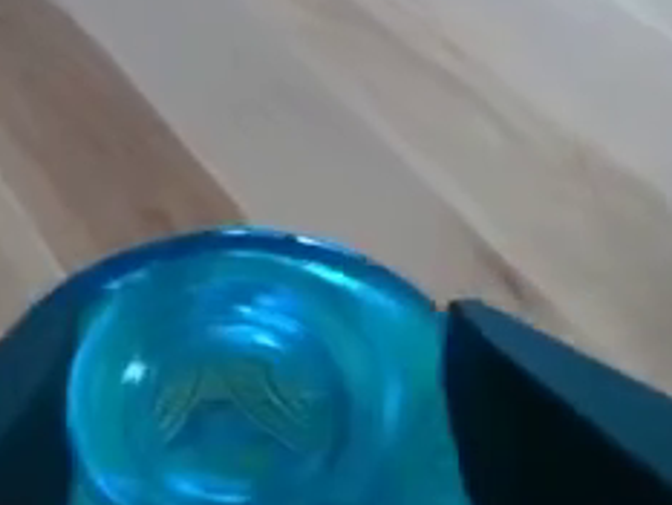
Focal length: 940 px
The teal vase near (252, 422) lies at a distance from the spot at pixel (180, 445) of about 0.8cm.
The depth of the teal vase near (252, 422) is 10.5cm.
The spot at pixel (419, 111) lies at roughly 25.5cm from the camera.
The picture puts the spot at pixel (638, 44) at a depth of 27.7cm.
Between the spot at pixel (180, 445) and the spot at pixel (592, 139), the one more in the foreground is the spot at pixel (180, 445).
Given the spot at pixel (621, 471) and the spot at pixel (468, 223), the farther one from the lens is the spot at pixel (468, 223).
